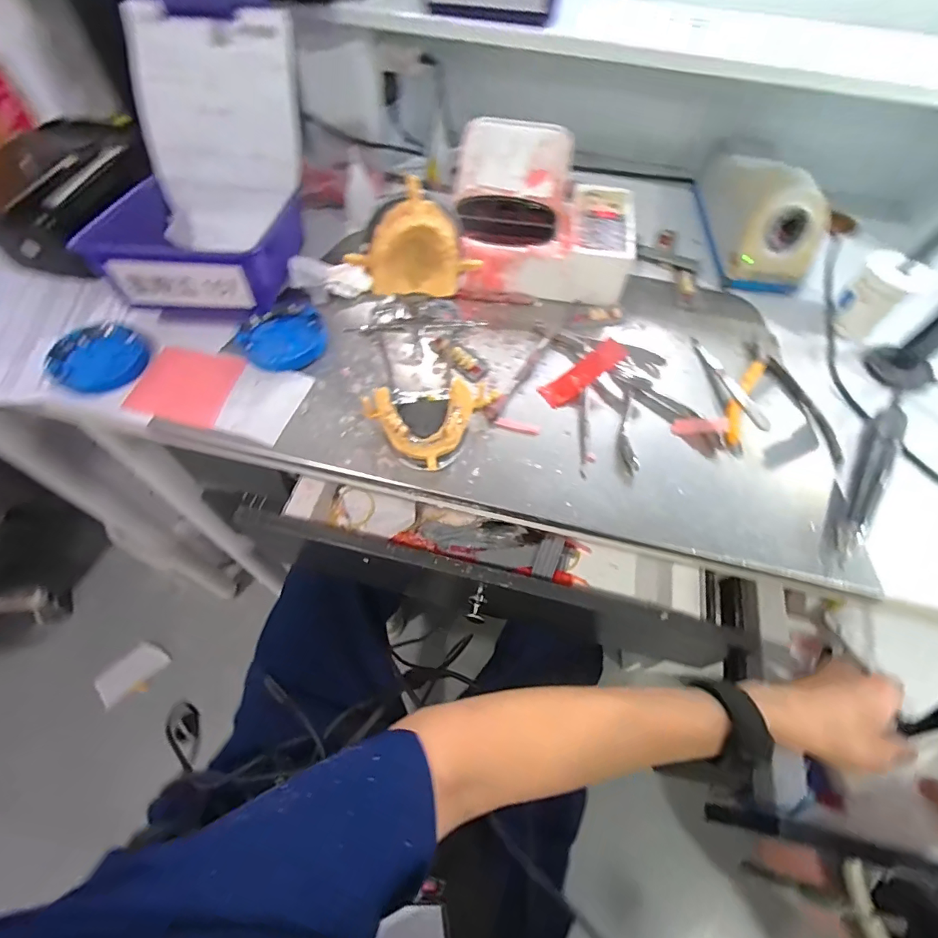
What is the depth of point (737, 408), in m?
0.418
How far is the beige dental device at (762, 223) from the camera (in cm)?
52.0
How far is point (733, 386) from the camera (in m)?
0.425
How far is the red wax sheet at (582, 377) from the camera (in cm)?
41.2
